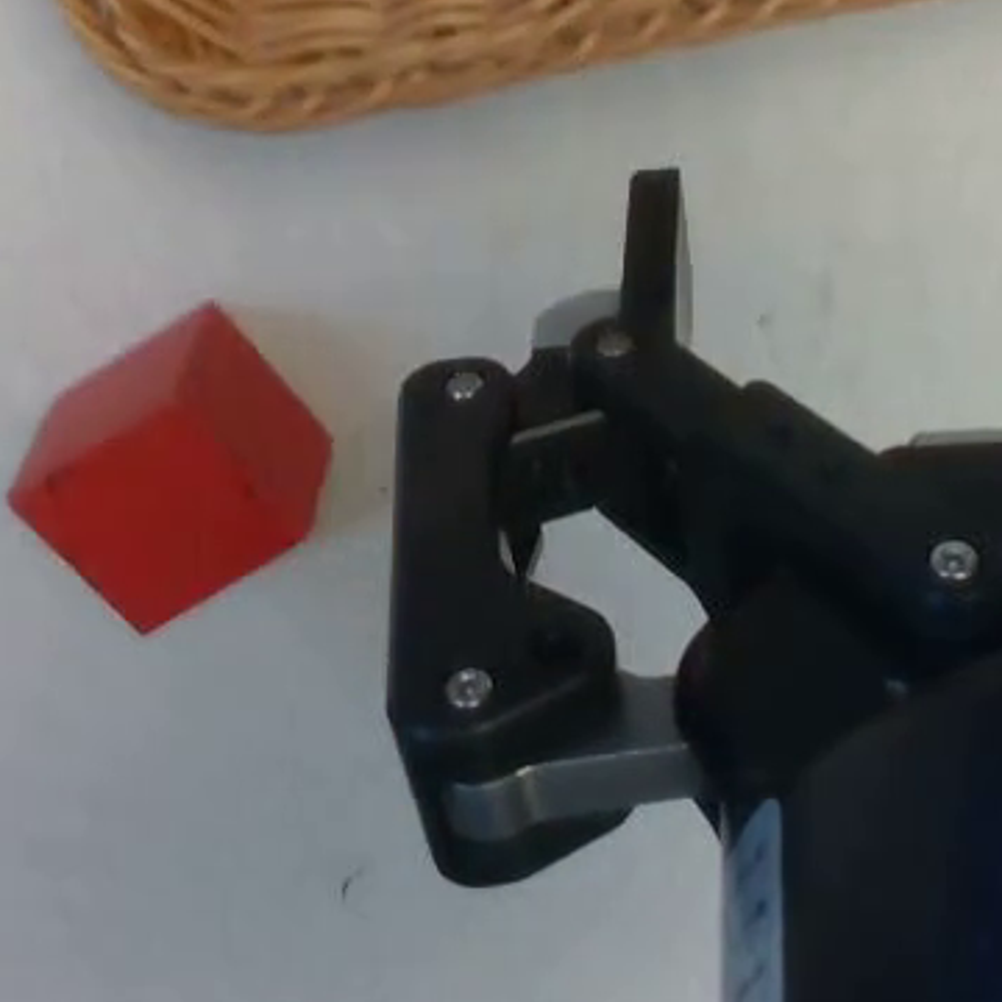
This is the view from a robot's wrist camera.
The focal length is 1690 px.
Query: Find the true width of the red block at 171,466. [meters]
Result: roughly 0.067 m
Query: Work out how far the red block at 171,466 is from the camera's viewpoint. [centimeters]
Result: roughly 38.7 cm
